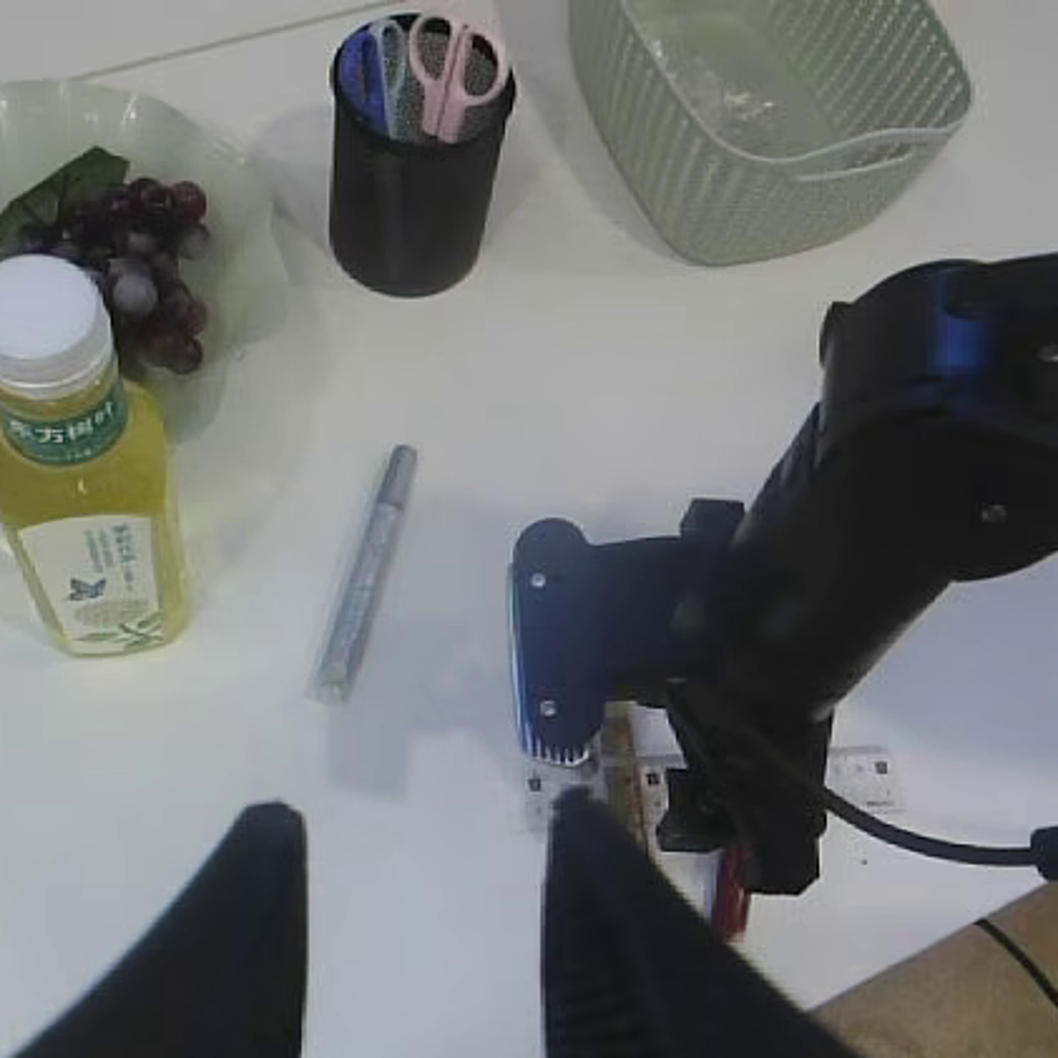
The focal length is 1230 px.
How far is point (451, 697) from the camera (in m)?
0.54
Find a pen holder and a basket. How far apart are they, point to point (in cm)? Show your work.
Pen holder: pixel (418, 177), depth ≈ 55.1 cm
Basket: pixel (770, 129), depth ≈ 68.0 cm
Difference across the image ≈ 20.4 cm
Depth difference = 68.0 - 55.1 = 12.9 cm
Straight-line distance = sqrt(difference across the image^2 + depth difference^2) = sqrt(20.4^2 + 12.9^2) = 24.1 cm
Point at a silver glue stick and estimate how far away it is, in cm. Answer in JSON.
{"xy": [360, 569], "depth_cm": 54.7}
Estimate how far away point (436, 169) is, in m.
0.55
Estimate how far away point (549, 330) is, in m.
0.63
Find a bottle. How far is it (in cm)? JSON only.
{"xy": [81, 481], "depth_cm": 40.7}
